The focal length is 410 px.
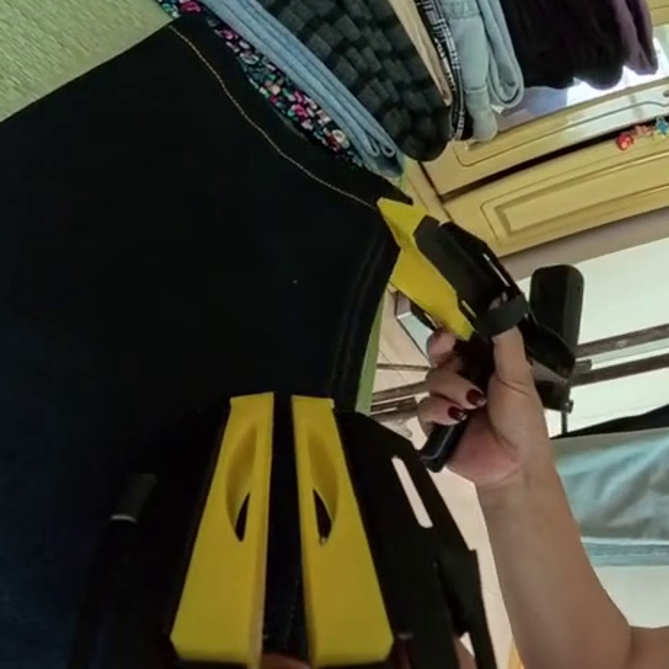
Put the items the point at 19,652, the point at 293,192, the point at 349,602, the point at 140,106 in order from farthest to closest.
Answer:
the point at 293,192
the point at 140,106
the point at 19,652
the point at 349,602

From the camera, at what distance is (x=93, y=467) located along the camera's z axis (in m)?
0.16

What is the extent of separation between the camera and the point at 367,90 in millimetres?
374

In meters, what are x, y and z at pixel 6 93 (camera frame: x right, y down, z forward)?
(-0.186, -0.158, 0.175)

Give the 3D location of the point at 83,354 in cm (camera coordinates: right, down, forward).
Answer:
(-11.8, 0.5, 17.1)

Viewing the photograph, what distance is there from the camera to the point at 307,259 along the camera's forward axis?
0.33 metres

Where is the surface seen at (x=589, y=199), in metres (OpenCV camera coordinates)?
(1.148, -0.644, 1.647)

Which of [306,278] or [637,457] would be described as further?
[637,457]

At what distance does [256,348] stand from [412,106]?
0.984 feet

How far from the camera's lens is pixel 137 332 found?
19.8cm

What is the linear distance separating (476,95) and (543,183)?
4.854ft

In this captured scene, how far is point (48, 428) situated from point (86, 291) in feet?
0.24

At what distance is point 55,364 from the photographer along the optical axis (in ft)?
0.52

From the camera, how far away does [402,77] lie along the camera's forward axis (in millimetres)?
366

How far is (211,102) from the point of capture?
0.31 m

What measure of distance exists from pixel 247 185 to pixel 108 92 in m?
0.13

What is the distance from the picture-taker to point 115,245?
20.3 cm

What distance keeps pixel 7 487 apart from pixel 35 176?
16.0 cm

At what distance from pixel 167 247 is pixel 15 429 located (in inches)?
5.36

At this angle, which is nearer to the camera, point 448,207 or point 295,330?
point 295,330

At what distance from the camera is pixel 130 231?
0.21 metres

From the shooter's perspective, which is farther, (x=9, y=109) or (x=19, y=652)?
(x=9, y=109)

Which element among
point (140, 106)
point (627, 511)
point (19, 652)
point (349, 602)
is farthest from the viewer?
point (627, 511)
